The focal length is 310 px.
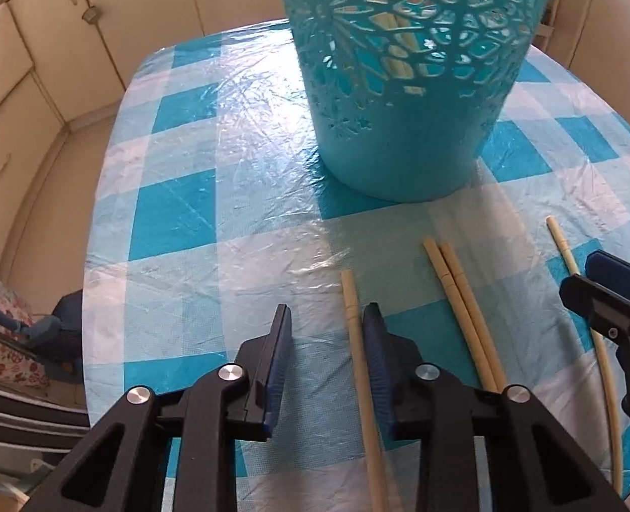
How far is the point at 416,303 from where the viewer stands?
0.131 metres

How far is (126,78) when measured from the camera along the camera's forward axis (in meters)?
0.839

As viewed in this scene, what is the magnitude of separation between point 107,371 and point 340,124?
0.539 ft

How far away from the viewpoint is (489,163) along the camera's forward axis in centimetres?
16.8

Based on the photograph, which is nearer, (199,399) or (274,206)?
(199,399)

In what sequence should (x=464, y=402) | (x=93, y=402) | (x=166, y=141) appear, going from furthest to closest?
(x=166, y=141), (x=93, y=402), (x=464, y=402)

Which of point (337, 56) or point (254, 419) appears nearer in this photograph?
point (254, 419)

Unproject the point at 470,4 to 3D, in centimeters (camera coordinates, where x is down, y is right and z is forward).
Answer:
(-7.2, 4.5, 5.9)

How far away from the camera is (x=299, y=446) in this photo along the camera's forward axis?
0.346 feet

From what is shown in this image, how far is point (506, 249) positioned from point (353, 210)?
0.085m

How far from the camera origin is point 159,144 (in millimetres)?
196

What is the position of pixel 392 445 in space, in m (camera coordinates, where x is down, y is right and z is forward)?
(0.075, 0.029, 0.102)

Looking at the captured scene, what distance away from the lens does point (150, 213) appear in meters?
0.166

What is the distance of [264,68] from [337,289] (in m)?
0.212

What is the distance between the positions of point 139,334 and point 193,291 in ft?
0.120

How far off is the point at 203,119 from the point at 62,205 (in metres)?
0.960

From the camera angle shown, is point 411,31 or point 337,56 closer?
point 411,31

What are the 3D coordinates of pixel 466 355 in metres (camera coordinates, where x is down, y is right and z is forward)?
(0.044, 0.065, 0.116)

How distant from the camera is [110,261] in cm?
15.2

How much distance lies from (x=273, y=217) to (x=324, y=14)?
0.103 m

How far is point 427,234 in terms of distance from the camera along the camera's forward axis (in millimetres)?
148

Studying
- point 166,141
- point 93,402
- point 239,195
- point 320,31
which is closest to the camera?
point 320,31

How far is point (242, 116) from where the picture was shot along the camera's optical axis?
20.3 cm
